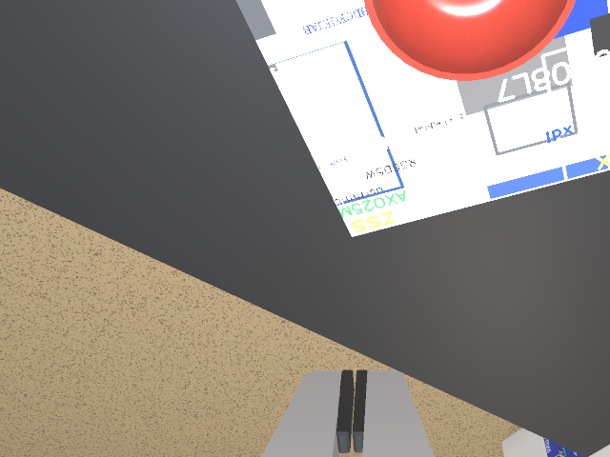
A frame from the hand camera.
**Question:** How far is the spot at pixel x=489, y=357 from the end effector fingertips? Reply in plain English.
**Answer:** It's 0.316 m.

**Question:** State whether the spot at pixel x=219, y=143 appears left or right of the gripper. Reply in plain English.
**Answer:** Left.

**Question:** Horizontally speaking, is the spot at pixel x=435, y=172 right of the tool tip? Write 1 for yes and 0 for no.
**Answer:** 1

**Question:** Going 0.08 m along the direction the fingers point: short of the spot at pixel x=219, y=143 still? Write 1 for yes and 0 for no.
**Answer:** 1

